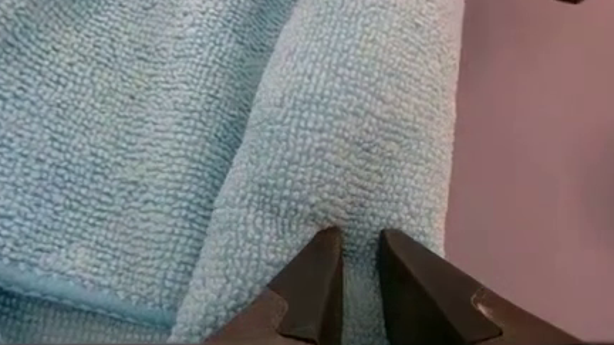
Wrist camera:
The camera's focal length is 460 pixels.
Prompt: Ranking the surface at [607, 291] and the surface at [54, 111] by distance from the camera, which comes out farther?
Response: surface at [607, 291]

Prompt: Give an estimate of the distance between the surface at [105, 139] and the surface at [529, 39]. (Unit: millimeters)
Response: 182

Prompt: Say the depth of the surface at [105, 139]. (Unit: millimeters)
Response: 115

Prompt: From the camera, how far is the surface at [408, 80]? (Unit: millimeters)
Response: 120

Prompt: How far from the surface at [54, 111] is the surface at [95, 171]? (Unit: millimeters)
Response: 18

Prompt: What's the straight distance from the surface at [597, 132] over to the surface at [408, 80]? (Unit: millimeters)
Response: 130

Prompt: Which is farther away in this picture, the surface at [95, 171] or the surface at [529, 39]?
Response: surface at [529, 39]

